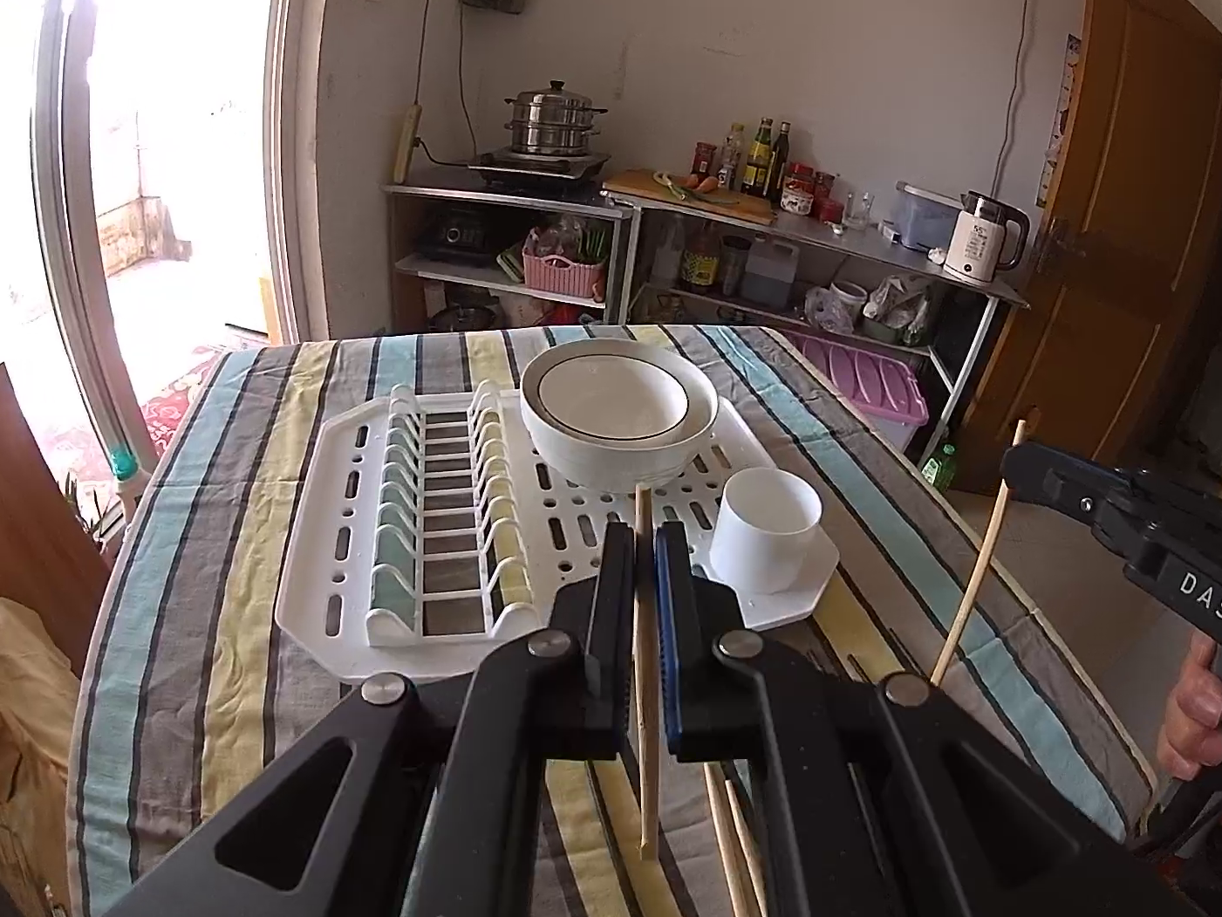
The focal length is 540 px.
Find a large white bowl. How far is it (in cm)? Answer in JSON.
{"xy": [603, 464], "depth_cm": 36.9}
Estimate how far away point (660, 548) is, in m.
0.111
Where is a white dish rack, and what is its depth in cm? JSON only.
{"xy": [438, 538], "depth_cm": 35.7}
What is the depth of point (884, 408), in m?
1.396
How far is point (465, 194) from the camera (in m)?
1.316
